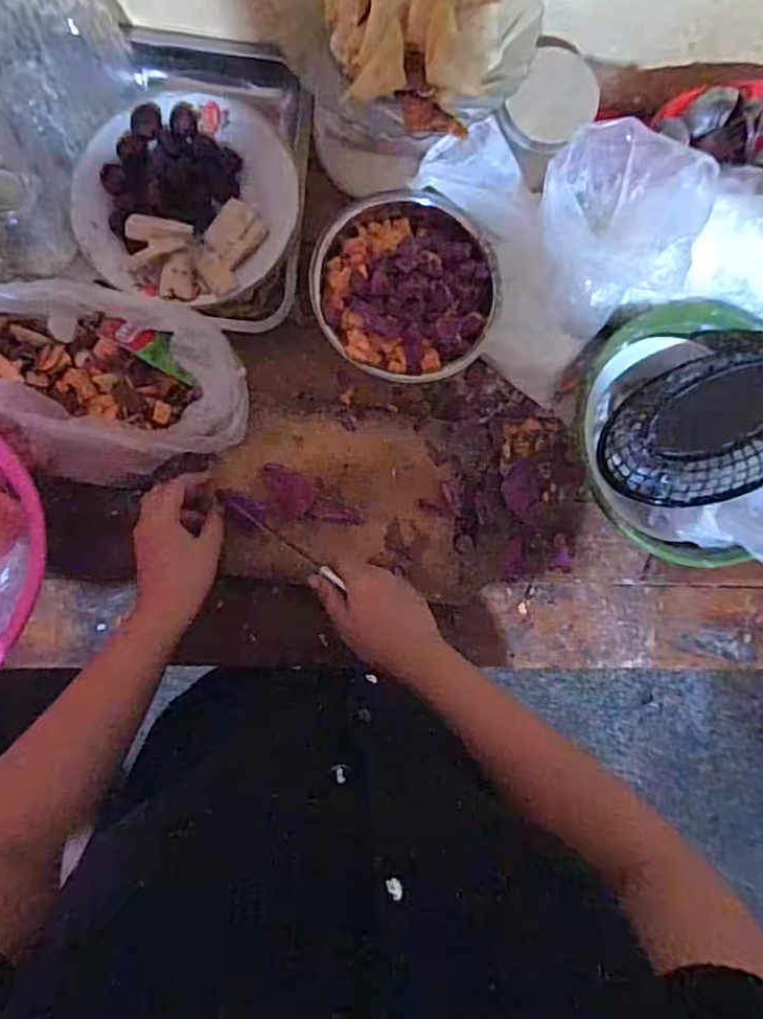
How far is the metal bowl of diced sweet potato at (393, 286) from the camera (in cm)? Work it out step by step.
Endpoints: (405, 189), (405, 385)
Actual size: about 18.4 cm
Size in the image = 385 - 189 = 196 px
Focal length: about 650 px
Depth = focal length * actual size / size in the image = 650 * 18.4 / 196 = 61.0 cm
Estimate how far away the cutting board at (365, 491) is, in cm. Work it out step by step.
Endpoints: (216, 481), (455, 514)
Actual size: about 23.3 cm
Size in the image = sqrt((455 - 216)^2 + (514 - 481)^2) = 241 px
Depth = focal length * actual size / size in the image = 650 * 23.3 / 241 = 62.8 cm
